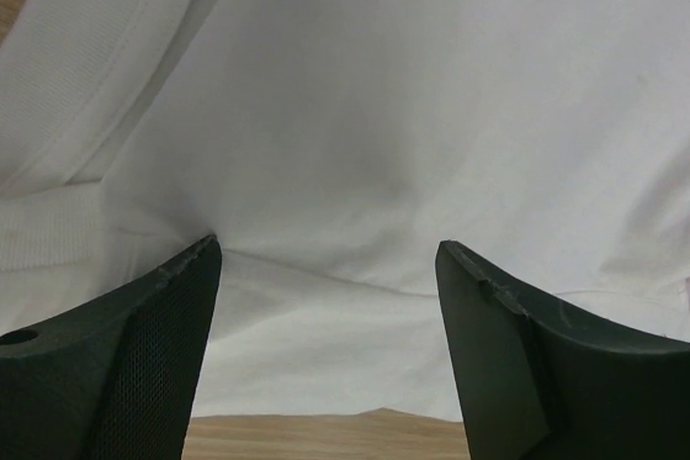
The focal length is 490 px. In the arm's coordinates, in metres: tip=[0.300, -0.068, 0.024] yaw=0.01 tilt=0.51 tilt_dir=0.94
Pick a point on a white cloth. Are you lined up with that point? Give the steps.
White cloth: at (497, 73)
Where the gripper would land: (315, 226)
Error right in the image ≈ 0.061 m
Error up in the image ≈ 0.048 m
Image right, in the arm's axes = (cos(yaw), sin(yaw)) = (cos(0.01), sin(0.01)) = (1.000, 0.010)
Image up, in the arm's axes = (-sin(yaw), cos(yaw)) = (-0.010, 1.000)
Move = error right × image right + error up × image up = 0.061 × (1.000, 0.010) + 0.048 × (-0.010, 1.000) = (0.061, 0.049) m
New position = tip + move = (0.300, -0.068) + (0.061, 0.049) = (0.361, -0.019) m
Distance to move = √(0.061² + 0.049²) = 0.078 m
Lined up (within 0.02 m)? 0.078 ≥ 0.02, so no
